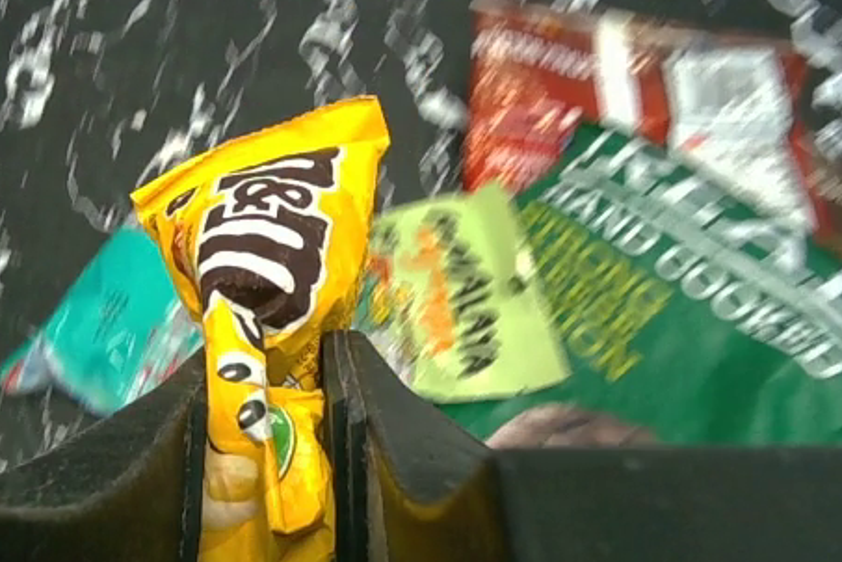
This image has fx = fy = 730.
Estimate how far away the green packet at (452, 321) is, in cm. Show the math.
True size ≈ 8.5 cm
Edge pixels: (413, 204), (479, 400)
Apparent size = sqrt((479 - 413)^2 + (400 - 204)^2) = 207 px
Depth = focal length * true size / apparent size = 730 * 8.5 / 207 = 30.0 cm
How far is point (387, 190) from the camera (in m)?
0.362
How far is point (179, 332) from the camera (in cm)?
27.9
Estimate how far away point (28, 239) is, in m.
0.346
